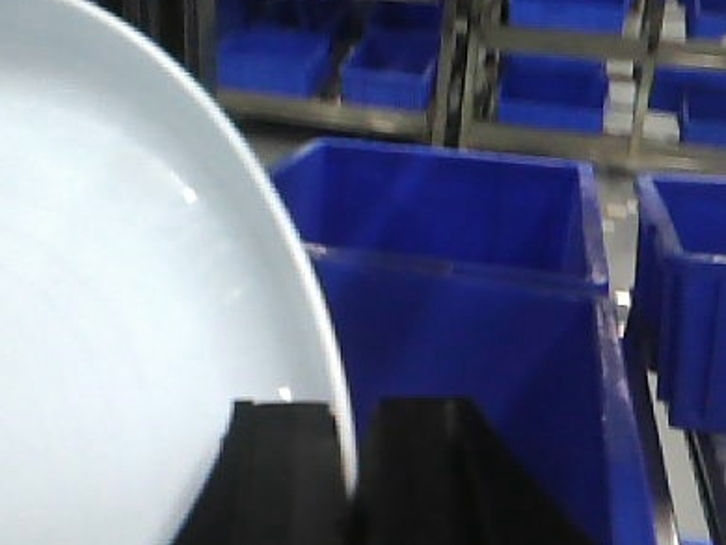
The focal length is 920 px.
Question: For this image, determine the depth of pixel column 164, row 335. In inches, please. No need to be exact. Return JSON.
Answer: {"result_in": 6}

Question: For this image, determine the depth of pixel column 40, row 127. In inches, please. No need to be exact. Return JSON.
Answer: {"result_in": 7}

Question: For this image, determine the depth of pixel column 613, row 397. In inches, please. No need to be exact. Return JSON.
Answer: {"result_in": 20}

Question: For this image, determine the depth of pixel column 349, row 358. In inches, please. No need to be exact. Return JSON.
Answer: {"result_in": 29}

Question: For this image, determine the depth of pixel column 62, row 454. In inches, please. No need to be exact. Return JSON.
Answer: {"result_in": 6}

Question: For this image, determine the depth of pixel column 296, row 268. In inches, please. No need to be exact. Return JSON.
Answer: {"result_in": 5}

